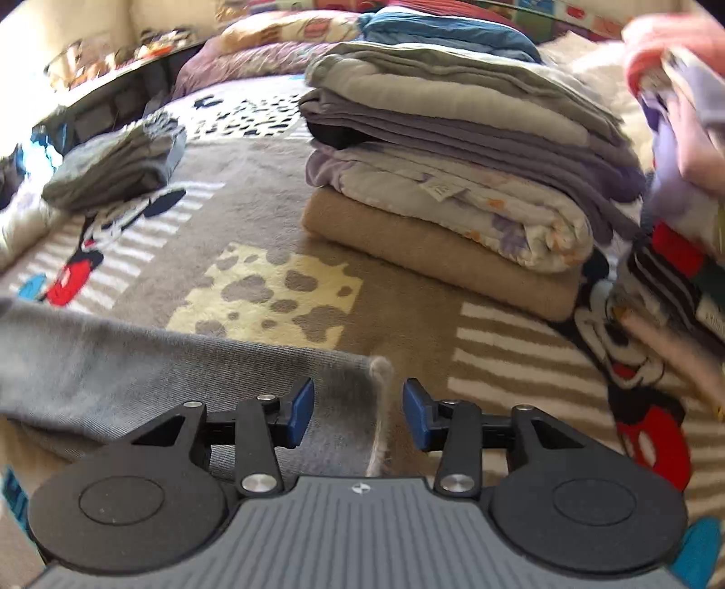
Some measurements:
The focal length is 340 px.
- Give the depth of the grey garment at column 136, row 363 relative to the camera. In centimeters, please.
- Roughly 18.2 centimeters from the viewpoint.
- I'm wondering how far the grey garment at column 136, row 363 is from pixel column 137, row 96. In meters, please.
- Close to 2.281 meters.
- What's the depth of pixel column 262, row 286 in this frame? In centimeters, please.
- It's 27.2 centimeters away.
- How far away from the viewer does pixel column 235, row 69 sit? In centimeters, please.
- Depth: 93.2 centimeters.
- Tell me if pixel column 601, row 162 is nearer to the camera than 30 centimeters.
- Yes
